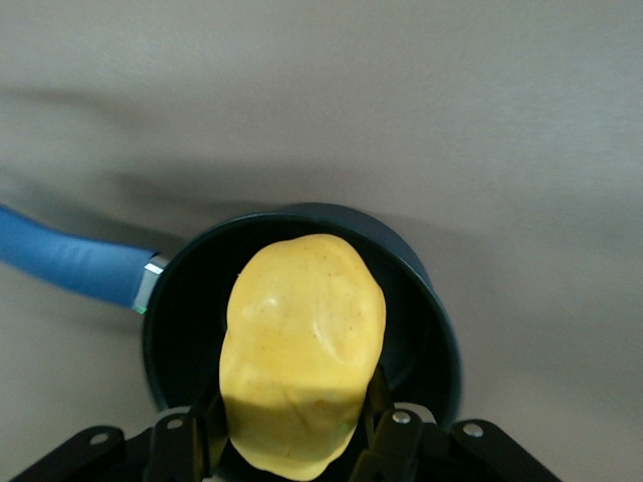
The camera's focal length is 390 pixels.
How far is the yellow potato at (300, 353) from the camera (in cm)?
12.8
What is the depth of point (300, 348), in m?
0.120
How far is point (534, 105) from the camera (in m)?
0.227
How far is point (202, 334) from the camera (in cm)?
25.2
